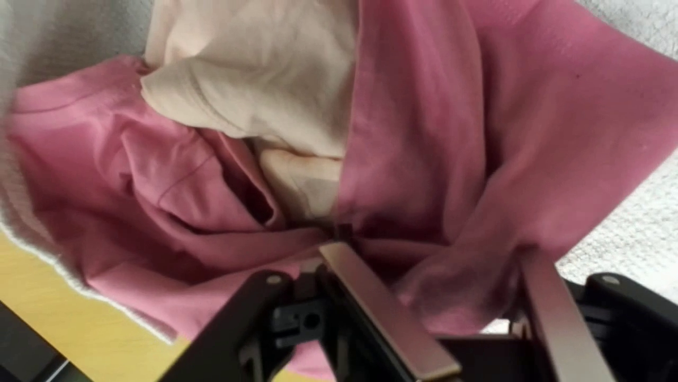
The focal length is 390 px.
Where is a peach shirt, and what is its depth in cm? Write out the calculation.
Position in the image: (280, 69)
Opposite edges: (141, 95), (350, 111)
Apparent size = √((350 − 141)² + (111 − 95)²) = 210 px
Real size ≈ 8.8 cm
Depth = focal length × real size ÷ apparent size = 390 × 8.8 ÷ 210 = 16.3 cm
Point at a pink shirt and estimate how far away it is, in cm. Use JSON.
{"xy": [561, 132], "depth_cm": 13.2}
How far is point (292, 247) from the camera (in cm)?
18.4
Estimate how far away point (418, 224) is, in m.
0.166
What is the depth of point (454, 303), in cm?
13.2
